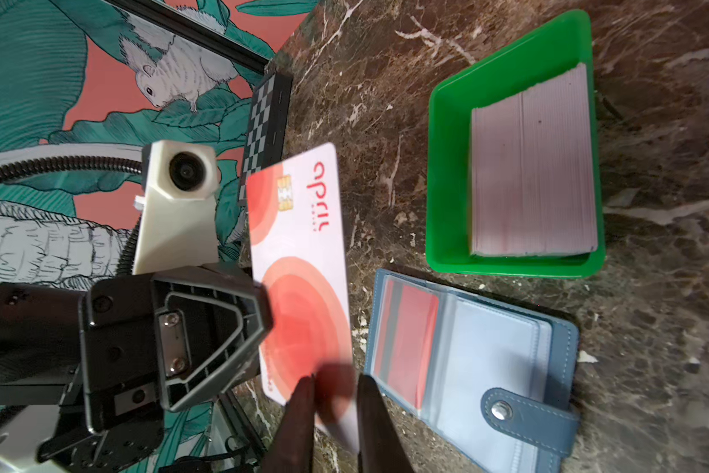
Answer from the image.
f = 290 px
For the green tray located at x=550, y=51, what's the left/right correction for the gripper?
[a] 12.4 cm left [b] 12.4 cm right
b
For the card holder located at x=462, y=351, what's the left/right correction for the gripper?
[a] 9.4 cm right [b] 9.4 cm left
a
Vertical offset of the green tray w.r.t. gripper axis, end-effector frame.
[a] 9.8 cm up [b] 9.8 cm down
a
